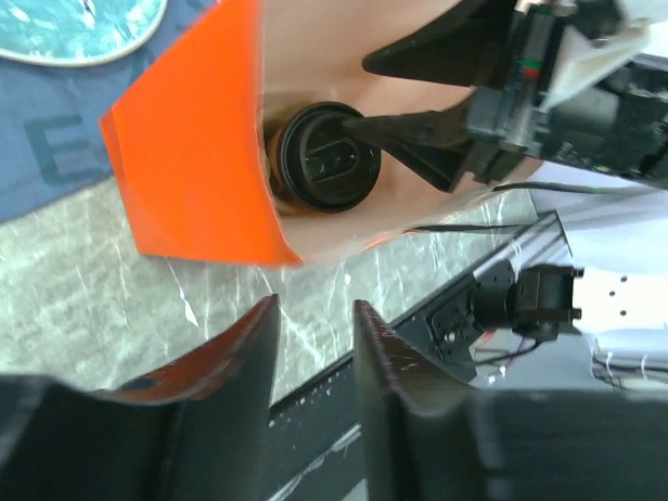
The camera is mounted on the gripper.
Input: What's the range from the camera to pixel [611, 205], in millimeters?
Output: approx. 697 mm
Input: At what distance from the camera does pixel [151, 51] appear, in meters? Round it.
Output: approx. 0.38 m
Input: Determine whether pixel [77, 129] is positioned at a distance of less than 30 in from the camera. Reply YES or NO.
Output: YES
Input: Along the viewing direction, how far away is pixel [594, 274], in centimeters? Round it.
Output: approx. 46 cm
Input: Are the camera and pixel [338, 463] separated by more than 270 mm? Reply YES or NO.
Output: YES
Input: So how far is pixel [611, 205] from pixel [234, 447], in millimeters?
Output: approx. 780 mm
